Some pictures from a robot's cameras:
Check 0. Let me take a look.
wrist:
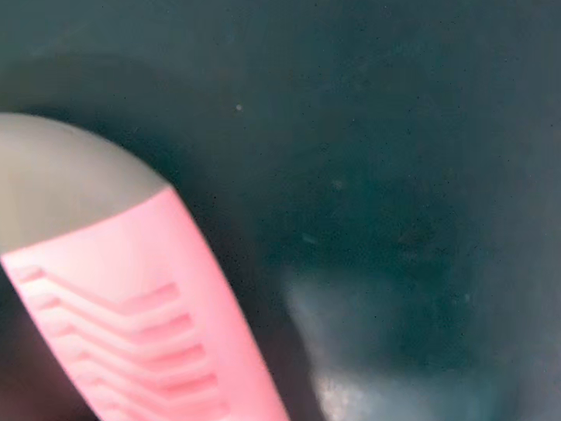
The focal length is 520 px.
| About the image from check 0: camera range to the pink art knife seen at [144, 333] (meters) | 0.083 |
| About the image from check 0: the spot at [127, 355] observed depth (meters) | 0.085 |
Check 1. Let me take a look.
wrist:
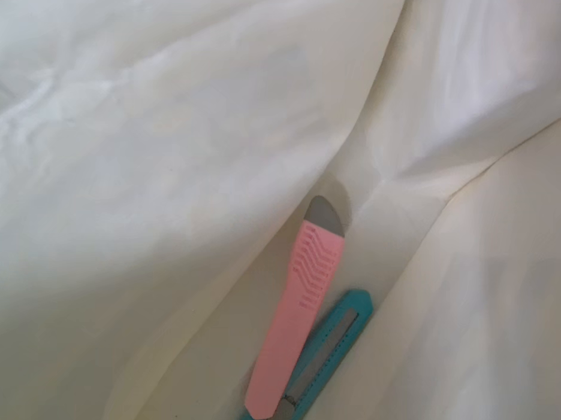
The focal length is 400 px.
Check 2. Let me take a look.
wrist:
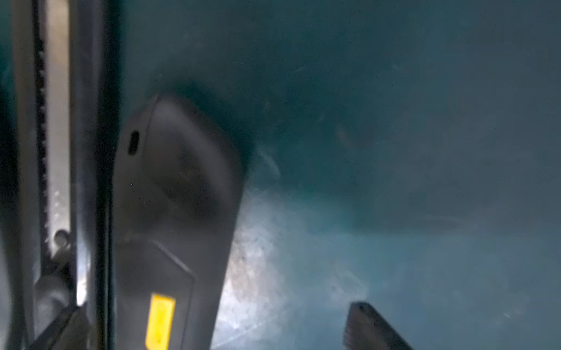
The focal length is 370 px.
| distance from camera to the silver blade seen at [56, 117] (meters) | 0.095 |
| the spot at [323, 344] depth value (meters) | 0.140 |
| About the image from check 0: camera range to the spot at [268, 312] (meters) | 0.100 |
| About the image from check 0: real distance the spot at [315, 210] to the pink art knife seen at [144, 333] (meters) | 0.035 |
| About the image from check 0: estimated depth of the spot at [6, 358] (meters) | 0.109 |
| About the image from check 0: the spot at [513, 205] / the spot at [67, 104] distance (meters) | 0.080 |
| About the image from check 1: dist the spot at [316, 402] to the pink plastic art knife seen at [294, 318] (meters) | 0.064 |
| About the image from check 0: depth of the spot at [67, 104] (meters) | 0.093 |
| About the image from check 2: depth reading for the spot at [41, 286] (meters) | 0.106 |
